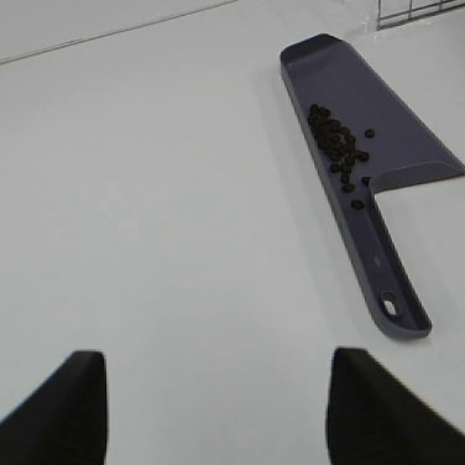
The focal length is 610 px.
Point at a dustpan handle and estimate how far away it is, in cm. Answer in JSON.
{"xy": [391, 290], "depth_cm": 42.8}
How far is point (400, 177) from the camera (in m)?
0.507
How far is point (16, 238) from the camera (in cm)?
51.2
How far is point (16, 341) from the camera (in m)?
0.443
